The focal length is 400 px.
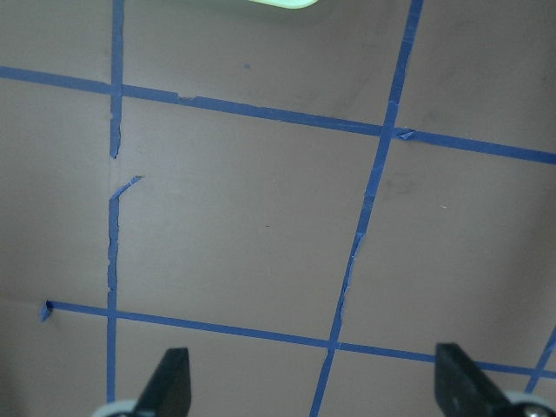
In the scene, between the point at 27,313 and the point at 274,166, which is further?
the point at 27,313

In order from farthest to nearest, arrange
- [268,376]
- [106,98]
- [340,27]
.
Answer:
[268,376] → [106,98] → [340,27]

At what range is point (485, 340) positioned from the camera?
0.439m

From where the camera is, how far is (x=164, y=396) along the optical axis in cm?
11.4

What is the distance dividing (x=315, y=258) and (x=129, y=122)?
0.219 metres

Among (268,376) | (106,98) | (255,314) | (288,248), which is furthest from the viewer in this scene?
(268,376)

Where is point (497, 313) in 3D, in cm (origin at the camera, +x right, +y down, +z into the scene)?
(23.2, 11.0, 42.7)

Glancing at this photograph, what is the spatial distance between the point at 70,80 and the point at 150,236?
159mm

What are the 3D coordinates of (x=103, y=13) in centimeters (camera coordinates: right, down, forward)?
(-14.6, -16.4, 33.4)

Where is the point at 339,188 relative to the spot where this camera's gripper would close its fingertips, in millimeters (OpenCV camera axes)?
(45, -78, 222)

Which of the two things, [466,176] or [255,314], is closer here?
[466,176]

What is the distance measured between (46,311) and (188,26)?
329 mm

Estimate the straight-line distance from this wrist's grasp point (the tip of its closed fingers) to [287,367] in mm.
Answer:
320

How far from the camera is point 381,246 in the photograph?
403 millimetres

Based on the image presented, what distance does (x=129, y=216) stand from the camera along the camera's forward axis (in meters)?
0.397

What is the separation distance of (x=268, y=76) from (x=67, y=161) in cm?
20.5

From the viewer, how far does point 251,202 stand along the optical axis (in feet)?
1.277

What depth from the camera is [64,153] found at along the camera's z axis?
1.234 feet

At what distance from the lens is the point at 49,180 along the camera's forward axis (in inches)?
15.17

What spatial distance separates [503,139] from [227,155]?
0.825ft

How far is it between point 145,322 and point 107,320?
1.65 inches

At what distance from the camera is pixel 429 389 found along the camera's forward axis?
464 millimetres

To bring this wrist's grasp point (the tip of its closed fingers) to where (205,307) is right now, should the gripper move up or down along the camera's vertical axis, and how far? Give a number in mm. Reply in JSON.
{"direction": "down", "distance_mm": 47}

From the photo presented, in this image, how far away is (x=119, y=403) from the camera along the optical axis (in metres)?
0.480

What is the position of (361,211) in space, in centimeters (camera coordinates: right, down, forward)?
(8.0, 0.1, 39.0)

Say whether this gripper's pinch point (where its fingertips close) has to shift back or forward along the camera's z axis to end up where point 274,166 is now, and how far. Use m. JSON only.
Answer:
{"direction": "forward", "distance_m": 0.216}
